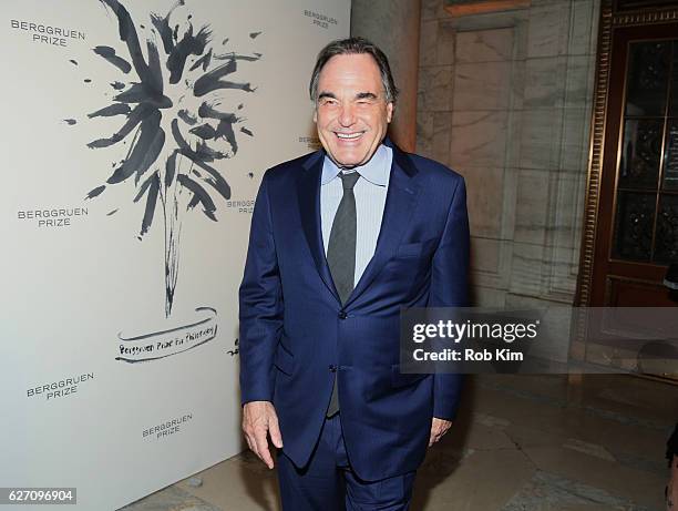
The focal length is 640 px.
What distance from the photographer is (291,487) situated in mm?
2322

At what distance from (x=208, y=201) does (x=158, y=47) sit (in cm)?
87

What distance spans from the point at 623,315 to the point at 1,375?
17.2ft

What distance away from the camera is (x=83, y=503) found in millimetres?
3244

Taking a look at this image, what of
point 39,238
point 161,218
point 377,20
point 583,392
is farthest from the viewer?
point 583,392

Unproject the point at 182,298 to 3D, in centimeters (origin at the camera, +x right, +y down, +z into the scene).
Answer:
(-88, 24, 358)

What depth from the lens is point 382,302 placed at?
7.02 ft

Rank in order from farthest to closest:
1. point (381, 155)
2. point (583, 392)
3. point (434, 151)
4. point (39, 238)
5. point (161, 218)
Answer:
point (434, 151)
point (583, 392)
point (161, 218)
point (39, 238)
point (381, 155)

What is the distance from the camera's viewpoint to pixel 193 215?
3580 mm

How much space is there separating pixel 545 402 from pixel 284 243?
12.1 feet

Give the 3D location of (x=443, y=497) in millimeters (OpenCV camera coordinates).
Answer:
(598, 1379, 3643)

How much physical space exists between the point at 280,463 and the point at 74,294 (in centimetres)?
140

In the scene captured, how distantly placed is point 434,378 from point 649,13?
4.71 m

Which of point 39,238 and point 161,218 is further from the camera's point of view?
point 161,218

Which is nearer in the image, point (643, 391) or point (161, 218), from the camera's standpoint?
point (161, 218)

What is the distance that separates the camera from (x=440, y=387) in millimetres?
2270

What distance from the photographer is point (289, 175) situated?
7.61 feet

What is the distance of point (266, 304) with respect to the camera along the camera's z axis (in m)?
2.30

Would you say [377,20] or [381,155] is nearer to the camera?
[381,155]

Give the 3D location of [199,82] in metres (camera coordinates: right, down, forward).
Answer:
(-0.76, -0.95, 3.50)

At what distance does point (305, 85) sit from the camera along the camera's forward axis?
4.13m

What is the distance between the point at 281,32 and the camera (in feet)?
12.8

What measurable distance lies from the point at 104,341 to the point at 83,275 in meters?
0.37
